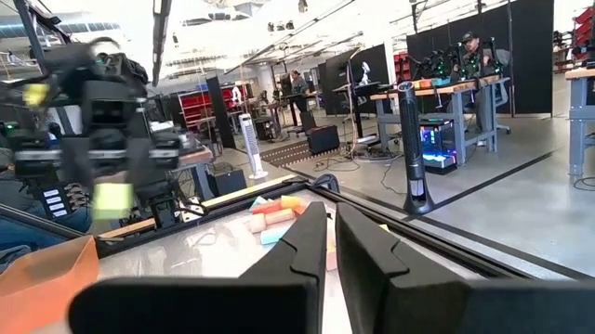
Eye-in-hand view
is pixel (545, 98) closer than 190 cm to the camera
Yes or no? No.
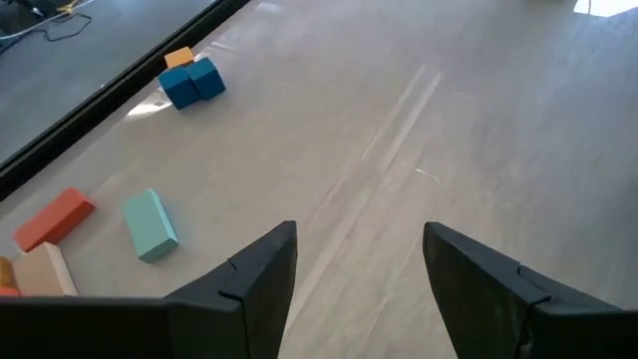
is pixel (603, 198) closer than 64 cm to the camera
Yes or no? Yes.
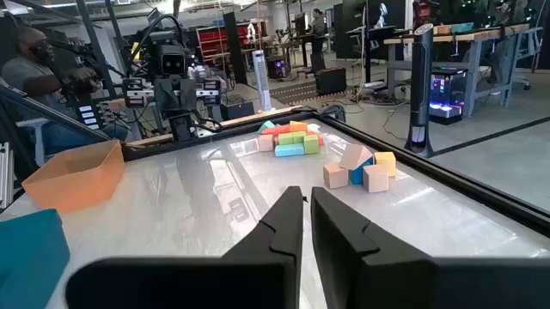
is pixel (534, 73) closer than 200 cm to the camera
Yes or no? No.
